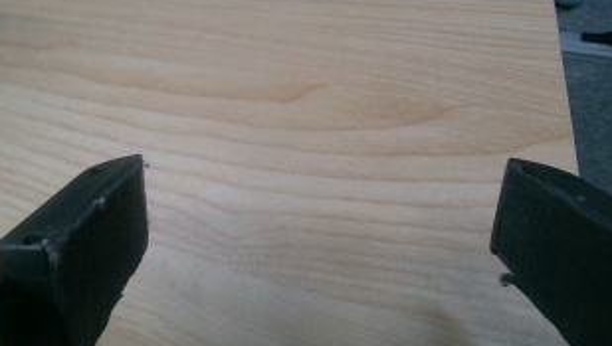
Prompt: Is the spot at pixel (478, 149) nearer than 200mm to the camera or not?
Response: Yes.

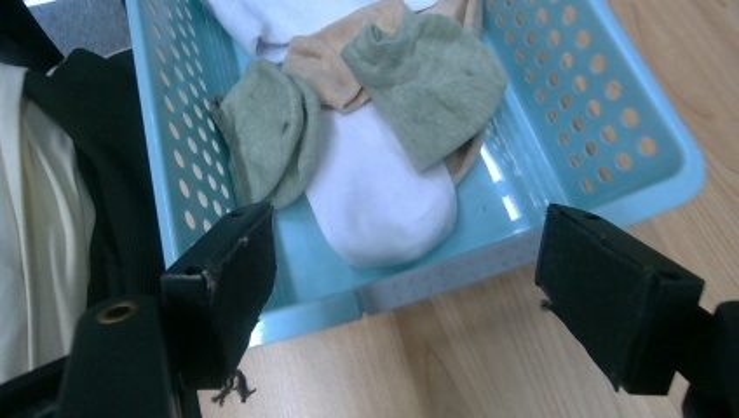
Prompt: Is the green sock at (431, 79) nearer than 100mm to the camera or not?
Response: No.

